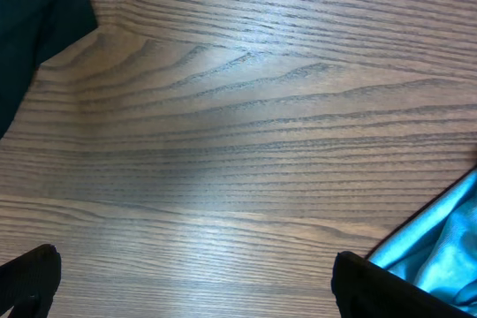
| the blue garment at pixel 430,254 sideways distance from gripper | 7.9 inches right. |
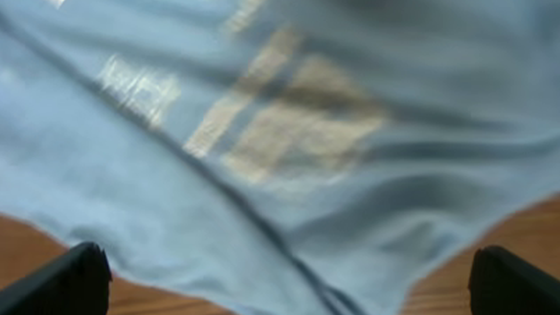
| the blue garment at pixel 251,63 sideways distance from gripper | 0.8 inches left. |
